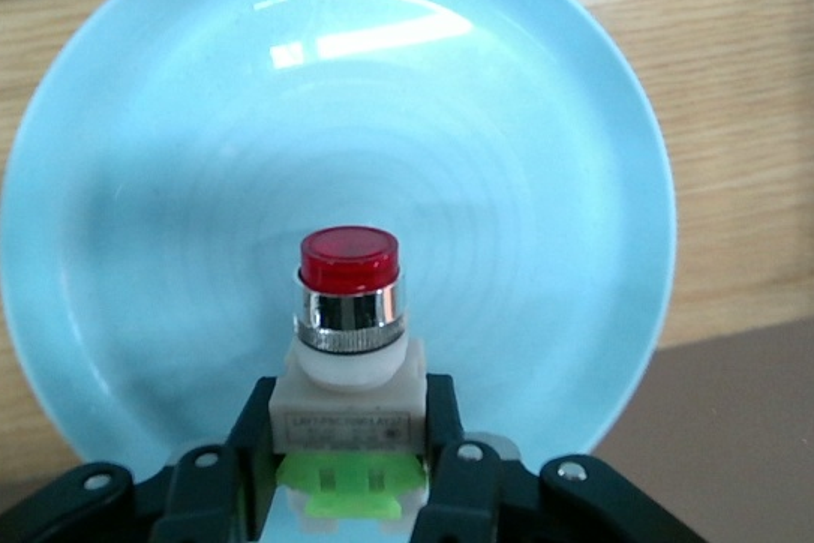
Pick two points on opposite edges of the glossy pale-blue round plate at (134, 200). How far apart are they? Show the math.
Real size ≈ 18.4 cm
Edge pixels: (0, 201), (672, 185)
Apparent size = √((672 - 0)² + (201 - 185)²) = 672 px
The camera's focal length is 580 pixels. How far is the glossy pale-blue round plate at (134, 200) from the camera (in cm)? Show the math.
Depth = focal length · real size / apparent size = 580 · 18.4 / 672 = 15.9 cm
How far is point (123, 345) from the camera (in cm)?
16.8
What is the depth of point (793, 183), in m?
0.192
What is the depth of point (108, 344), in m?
0.167
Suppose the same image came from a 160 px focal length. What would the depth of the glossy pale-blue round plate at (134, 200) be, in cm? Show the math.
Depth = focal length · real size / apparent size = 160 · 18.4 / 672 = 4.4 cm
